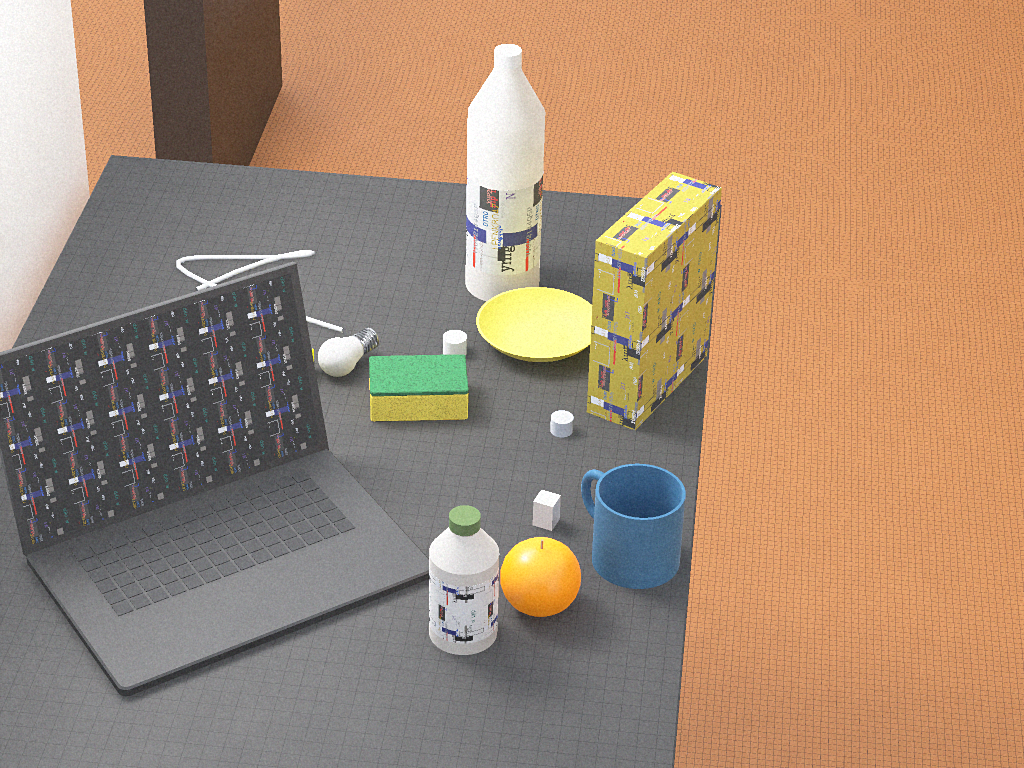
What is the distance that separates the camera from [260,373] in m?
2.396

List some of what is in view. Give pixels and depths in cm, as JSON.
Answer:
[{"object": "sponge", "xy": [418, 387], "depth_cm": 250.7}, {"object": "block", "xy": [546, 510], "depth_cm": 236.7}]

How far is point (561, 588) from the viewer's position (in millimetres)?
2231

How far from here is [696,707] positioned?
3410 mm

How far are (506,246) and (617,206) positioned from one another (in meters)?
0.276

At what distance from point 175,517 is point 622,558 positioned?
46.2 centimetres

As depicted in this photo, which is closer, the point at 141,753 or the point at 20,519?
the point at 141,753

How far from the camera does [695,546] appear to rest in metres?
3.710

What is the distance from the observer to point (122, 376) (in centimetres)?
231.5

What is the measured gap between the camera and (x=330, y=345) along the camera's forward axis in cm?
256.6

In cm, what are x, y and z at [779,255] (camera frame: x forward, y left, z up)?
(441.8, -51.3, 24.6)

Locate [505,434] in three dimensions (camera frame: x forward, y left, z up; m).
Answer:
(2.510, 0.007, -0.055)

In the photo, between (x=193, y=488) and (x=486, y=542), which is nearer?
(x=486, y=542)

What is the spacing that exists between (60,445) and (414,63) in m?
2.826

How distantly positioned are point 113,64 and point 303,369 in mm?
2718

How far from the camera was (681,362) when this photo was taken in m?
2.574

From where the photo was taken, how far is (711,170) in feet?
15.325

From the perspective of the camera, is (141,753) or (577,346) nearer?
(141,753)
